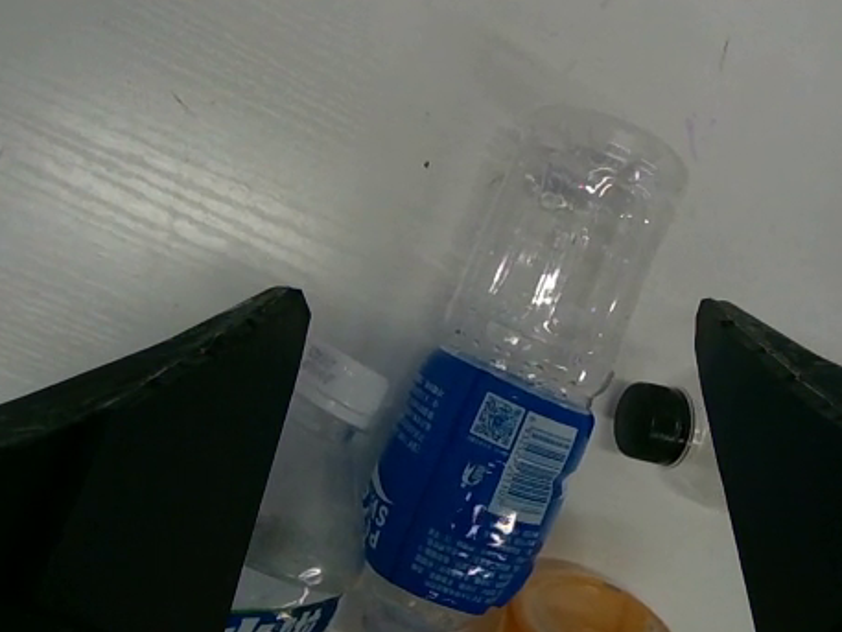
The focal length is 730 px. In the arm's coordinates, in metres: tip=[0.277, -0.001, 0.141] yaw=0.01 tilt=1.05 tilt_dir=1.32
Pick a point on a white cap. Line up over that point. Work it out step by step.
White cap: at (338, 384)
Going straight down, the gripper lands at: (364, 310)
Offset right in the image ≈ -0.017 m
Offset up in the image ≈ -0.022 m
Image right, in the arm's axes = (cos(yaw), sin(yaw)) = (cos(0.01), sin(0.01)) = (1.000, 0.010)
Image up, in the arm's axes = (-sin(yaw), cos(yaw)) = (-0.010, 1.000)
Move = offset right × image right + offset up × image up = -0.017 × (1.000, 0.010) + (-0.022) × (-0.010, 1.000) = (-0.017, -0.022) m
Goal = tip + move = (0.277, -0.001) + (-0.017, -0.022) = (0.260, -0.023) m
Length of the move = √((-0.017)² + (-0.022)²) = 0.028 m
Lined up to begin with (within 0.02 m)? 0.028 ≥ 0.02, so no
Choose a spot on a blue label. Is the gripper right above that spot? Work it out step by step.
Blue label: at (481, 454)
Going straight down, the gripper lands at: (364, 310)
Offset right in the image ≈ 0.025 m
Offset up in the image ≈ -0.043 m
Image right, in the arm's axes = (cos(yaw), sin(yaw)) = (cos(0.01), sin(0.01)) = (1.000, 0.010)
Image up, in the arm's axes = (-sin(yaw), cos(yaw)) = (-0.010, 1.000)
Move = offset right × image right + offset up × image up = 0.025 × (1.000, 0.010) + (-0.043) × (-0.010, 1.000) = (0.025, -0.043) m
Goal = tip + move = (0.277, -0.001) + (0.025, -0.043) = (0.302, -0.044) m
Length of the move = √(0.025² + (-0.043)²) = 0.050 m
Lined up (within 0.02 m)? 0.050 ≥ 0.02, so no
